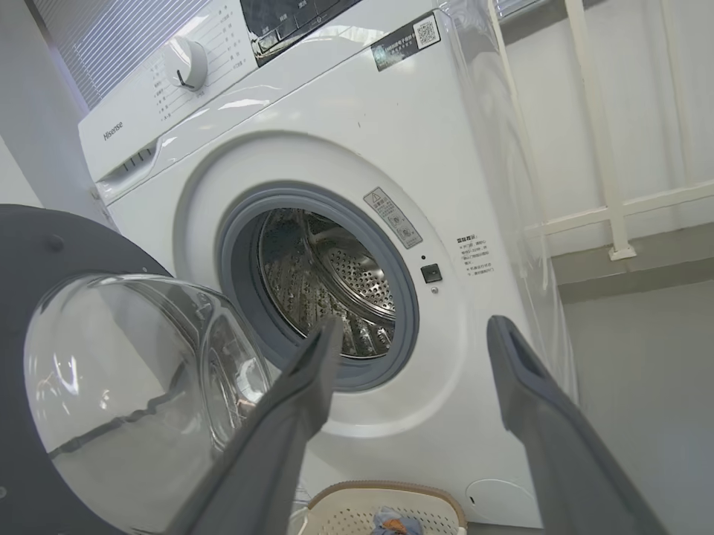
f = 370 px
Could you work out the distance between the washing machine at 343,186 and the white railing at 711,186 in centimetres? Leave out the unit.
106.7
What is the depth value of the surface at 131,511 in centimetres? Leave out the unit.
30.3
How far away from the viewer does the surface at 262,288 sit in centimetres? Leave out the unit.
65.2
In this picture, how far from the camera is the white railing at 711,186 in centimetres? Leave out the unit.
86.5
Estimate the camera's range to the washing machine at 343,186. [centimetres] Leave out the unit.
43.1
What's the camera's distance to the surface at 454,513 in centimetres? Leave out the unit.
50.3
